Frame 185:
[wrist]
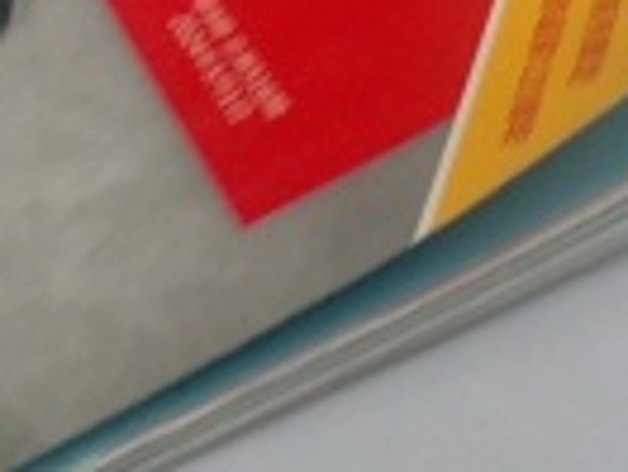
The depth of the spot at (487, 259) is 112 mm.
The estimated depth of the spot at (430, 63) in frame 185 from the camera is 129 mm.
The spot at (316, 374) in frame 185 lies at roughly 106 mm from the camera.
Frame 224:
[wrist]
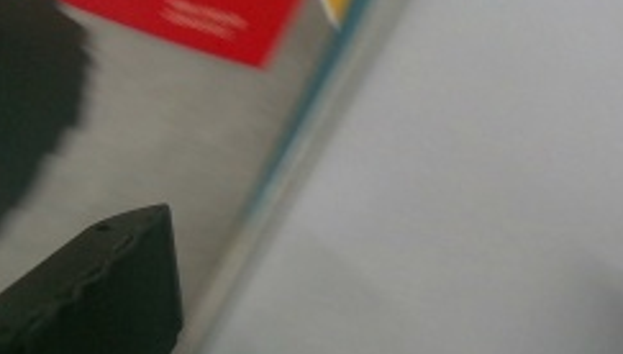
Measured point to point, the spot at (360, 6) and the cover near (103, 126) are 68 mm apart.
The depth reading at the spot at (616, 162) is 119 mm.
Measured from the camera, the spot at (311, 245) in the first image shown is 115 mm away.
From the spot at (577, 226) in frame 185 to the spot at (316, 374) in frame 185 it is 34 mm.
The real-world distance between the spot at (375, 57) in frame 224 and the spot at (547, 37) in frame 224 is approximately 45 mm.
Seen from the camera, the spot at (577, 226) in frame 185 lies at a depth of 115 mm.
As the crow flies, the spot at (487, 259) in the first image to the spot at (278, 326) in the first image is 24 mm.
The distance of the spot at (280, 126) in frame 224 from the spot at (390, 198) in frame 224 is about 31 mm.
